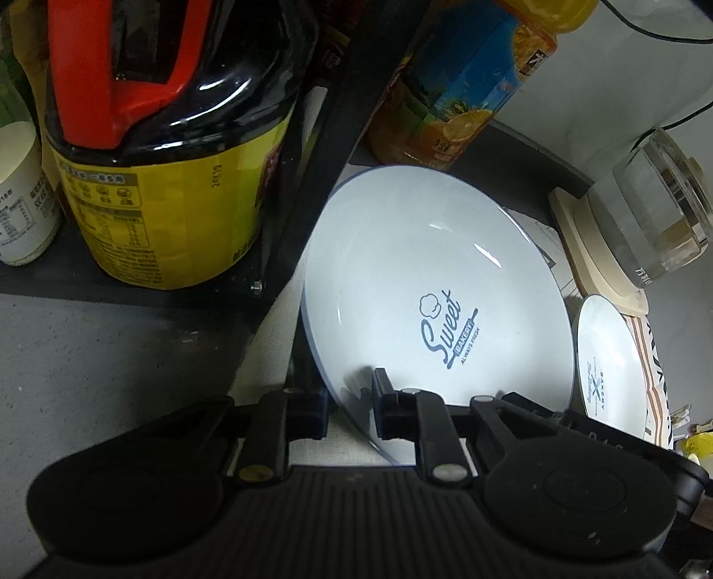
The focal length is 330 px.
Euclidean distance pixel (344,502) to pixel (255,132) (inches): 3.8
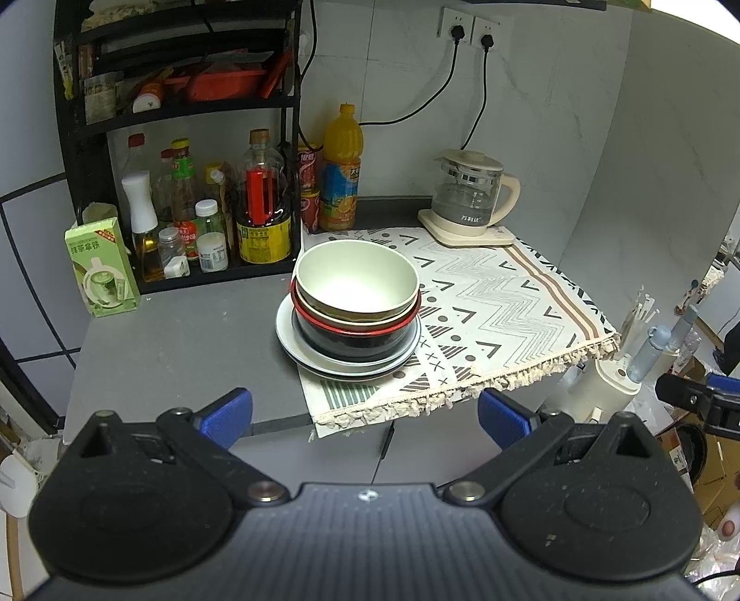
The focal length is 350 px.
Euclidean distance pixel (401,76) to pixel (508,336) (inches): 23.7
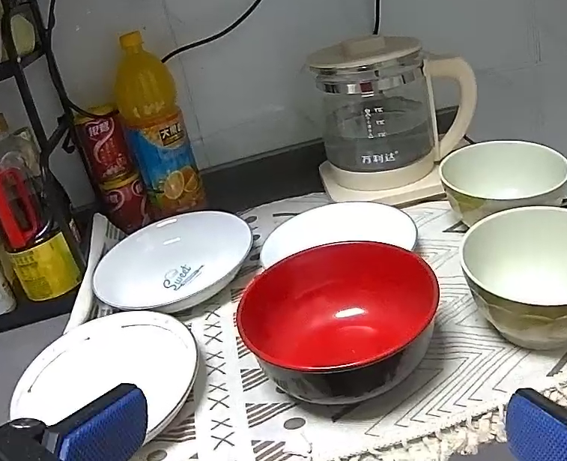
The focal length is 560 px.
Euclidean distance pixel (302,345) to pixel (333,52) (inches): 15.9
